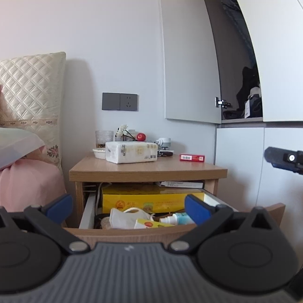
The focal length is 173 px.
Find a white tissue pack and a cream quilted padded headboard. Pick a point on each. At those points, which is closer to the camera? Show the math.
White tissue pack: pixel (132, 152), depth ≈ 47.7 cm
Cream quilted padded headboard: pixel (15, 93), depth ≈ 58.0 cm
Compare the depths: 47.7 < 58.0
Closer to the camera: white tissue pack
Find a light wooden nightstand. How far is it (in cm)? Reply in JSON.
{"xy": [145, 170], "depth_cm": 39.3}
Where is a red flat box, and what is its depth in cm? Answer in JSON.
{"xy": [192, 157], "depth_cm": 54.2}
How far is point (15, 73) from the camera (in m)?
0.57
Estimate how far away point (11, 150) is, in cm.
38.4
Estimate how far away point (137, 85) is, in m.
0.81
